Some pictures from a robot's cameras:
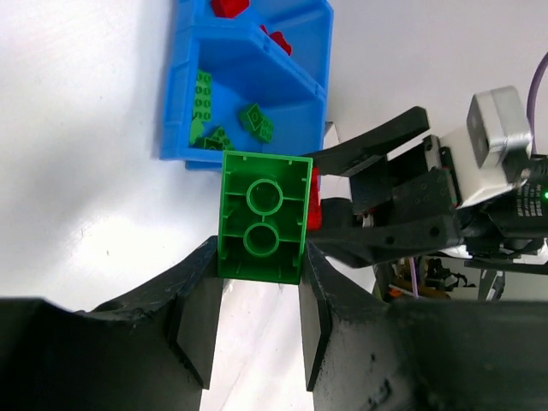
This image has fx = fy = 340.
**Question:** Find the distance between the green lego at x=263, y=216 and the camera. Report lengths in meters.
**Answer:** 0.127 m

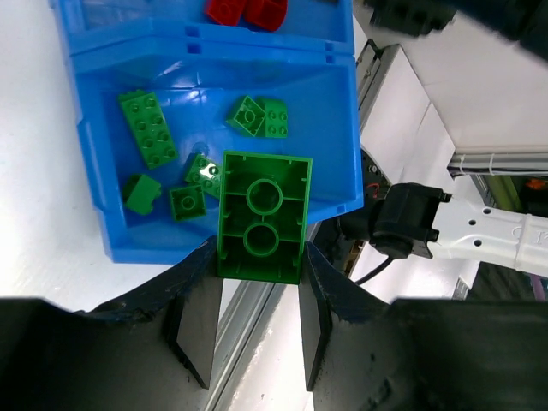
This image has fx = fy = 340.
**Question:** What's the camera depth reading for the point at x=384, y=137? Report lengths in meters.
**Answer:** 0.546 m

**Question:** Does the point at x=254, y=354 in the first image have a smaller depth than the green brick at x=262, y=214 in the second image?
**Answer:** No

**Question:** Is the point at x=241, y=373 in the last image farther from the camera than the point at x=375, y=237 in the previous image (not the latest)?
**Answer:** Yes

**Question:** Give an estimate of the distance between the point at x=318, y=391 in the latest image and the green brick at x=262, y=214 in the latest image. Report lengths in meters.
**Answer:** 0.063 m

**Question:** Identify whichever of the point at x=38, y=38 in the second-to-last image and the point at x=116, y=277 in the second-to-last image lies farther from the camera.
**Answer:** The point at x=116, y=277 in the second-to-last image

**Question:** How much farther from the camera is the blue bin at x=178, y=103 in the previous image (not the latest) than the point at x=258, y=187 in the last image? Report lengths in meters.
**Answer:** 0.250 m

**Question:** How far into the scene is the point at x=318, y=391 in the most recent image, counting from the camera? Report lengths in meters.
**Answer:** 0.075 m

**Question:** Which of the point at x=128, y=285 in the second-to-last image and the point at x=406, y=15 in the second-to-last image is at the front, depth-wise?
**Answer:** The point at x=128, y=285 in the second-to-last image

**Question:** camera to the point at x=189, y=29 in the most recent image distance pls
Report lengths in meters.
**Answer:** 0.221 m

